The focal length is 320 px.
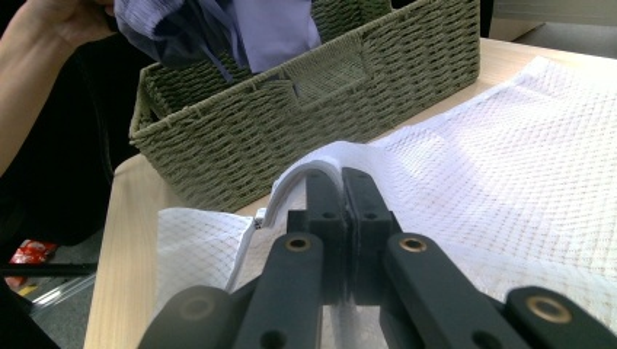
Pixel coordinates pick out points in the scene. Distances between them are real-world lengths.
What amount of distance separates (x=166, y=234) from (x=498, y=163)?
31.6 cm

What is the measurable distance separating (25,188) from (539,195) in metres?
1.39

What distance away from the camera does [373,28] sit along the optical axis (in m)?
0.31

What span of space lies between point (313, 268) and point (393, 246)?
0.02m

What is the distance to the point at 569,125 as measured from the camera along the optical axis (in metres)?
0.29

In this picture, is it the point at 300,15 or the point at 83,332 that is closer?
the point at 300,15

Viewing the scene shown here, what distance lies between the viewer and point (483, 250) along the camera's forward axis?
0.23 meters

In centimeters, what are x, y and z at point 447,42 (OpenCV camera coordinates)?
(15.4, -14.5, 34.8)

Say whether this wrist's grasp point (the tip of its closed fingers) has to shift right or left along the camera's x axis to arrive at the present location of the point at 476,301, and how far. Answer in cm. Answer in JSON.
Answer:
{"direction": "right", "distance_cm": 2.0}

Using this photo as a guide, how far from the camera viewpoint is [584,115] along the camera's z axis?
29.1 centimetres

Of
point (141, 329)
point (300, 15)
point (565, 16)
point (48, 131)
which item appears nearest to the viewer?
point (141, 329)

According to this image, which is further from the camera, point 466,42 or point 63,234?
point 63,234

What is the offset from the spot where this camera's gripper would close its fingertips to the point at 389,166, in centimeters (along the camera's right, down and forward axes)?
(7.3, -1.4, 20.8)

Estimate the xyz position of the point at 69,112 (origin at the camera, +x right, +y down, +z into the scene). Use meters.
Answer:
(-0.752, -0.193, 0.988)

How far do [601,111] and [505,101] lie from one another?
79mm

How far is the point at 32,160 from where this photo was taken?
1.02 m

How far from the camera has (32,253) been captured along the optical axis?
1.52m

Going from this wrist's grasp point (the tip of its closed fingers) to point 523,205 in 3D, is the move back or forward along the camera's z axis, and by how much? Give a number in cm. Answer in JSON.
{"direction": "forward", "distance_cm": 13.0}

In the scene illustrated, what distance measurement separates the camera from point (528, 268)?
20.6 cm

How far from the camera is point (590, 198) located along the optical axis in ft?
0.76

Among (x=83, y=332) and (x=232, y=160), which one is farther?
(x=83, y=332)

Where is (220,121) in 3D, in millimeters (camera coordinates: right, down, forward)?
(-82, -49, 295)

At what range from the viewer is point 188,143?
293 mm

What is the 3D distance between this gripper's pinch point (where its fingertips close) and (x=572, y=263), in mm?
190

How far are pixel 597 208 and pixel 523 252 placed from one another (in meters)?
0.07

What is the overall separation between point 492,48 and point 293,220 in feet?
1.54

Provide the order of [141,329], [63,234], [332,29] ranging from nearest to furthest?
[141,329]
[332,29]
[63,234]
